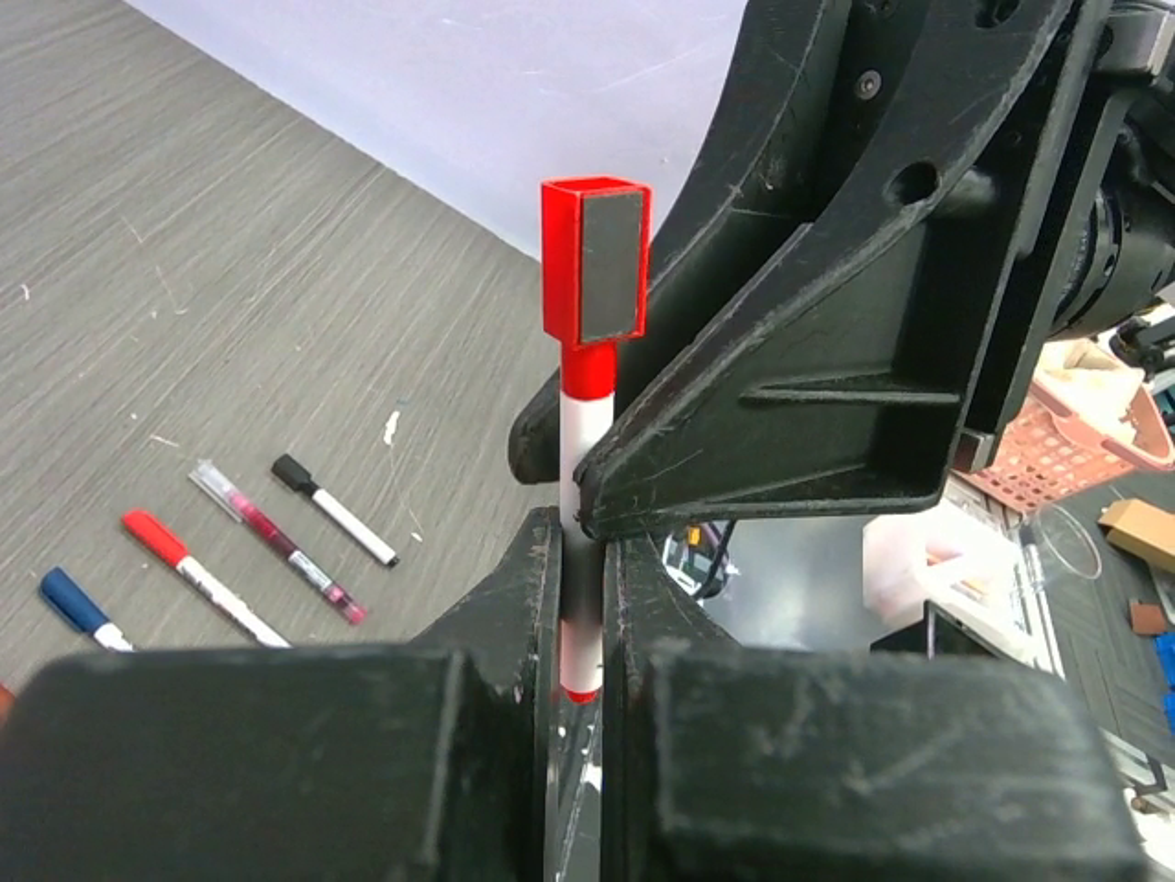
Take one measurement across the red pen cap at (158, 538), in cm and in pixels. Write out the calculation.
Real span ≈ 4.2 cm
Opposite edges: (128, 512), (182, 559)
Span in pixels = sqrt((182 - 128)^2 + (559 - 512)^2) = 72 px
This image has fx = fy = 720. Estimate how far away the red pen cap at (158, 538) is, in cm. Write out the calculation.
Depth = focal length * real span / span in pixels = 720 * 4.2 / 72 = 42.0 cm
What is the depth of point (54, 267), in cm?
48.1
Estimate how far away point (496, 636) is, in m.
0.083
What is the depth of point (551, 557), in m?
0.114
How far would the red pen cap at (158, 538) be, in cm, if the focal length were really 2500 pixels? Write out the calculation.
Depth = focal length * real span / span in pixels = 2500 * 4.2 / 72 = 145.8 cm
